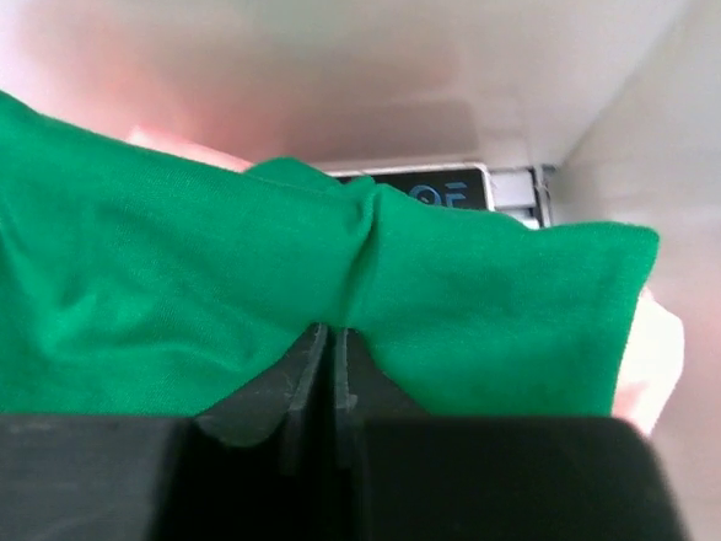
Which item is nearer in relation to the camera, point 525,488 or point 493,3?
point 525,488

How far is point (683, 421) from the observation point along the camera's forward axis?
0.850 feet

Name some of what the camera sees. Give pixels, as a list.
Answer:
- green cloth (144,294)

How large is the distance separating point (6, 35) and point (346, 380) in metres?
0.26

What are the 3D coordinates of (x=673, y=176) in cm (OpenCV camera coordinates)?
(16.4, -4.9, 25.5)

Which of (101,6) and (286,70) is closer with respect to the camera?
(101,6)

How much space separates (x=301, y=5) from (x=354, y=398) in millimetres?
199

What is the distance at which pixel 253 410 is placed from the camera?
82mm

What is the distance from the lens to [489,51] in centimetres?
25.4

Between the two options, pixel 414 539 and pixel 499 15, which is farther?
pixel 499 15

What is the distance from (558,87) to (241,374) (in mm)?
241

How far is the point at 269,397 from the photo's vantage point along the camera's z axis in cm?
8.9

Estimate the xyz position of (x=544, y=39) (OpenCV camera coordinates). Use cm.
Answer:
(9.3, -11.6, 24.6)

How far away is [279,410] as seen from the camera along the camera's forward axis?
0.08 meters

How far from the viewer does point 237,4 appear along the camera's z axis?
220mm

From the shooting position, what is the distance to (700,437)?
9.77 inches

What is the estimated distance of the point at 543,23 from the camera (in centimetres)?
23.7

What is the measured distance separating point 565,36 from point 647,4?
3.5cm
